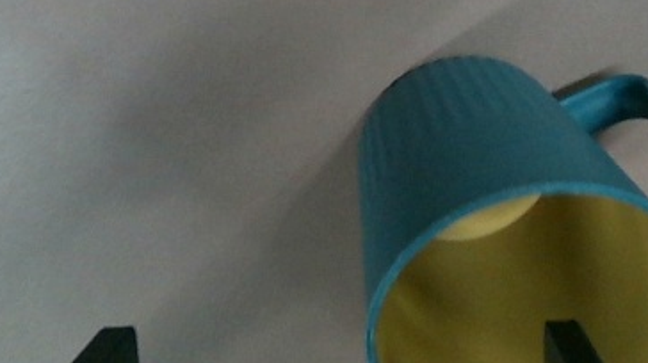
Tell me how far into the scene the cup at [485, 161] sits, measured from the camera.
Roughly 176 mm

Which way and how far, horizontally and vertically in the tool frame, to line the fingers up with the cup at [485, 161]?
35 mm to the right / 38 mm up

